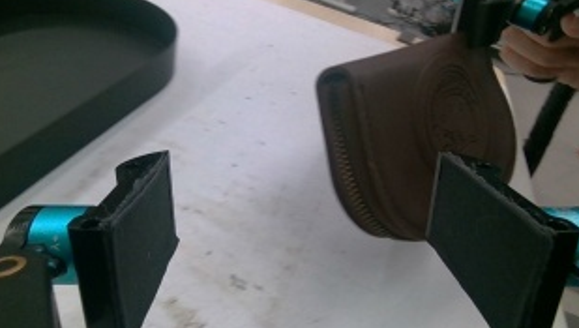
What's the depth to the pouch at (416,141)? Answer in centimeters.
17.5 centimeters.
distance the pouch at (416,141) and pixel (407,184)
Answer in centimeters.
1.9 centimeters.
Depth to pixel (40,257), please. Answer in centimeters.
6.4 centimeters.
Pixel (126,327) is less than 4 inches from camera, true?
Yep.
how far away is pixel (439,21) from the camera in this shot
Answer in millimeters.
2658 millimeters.
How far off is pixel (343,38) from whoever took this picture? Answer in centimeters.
45.9 centimeters.
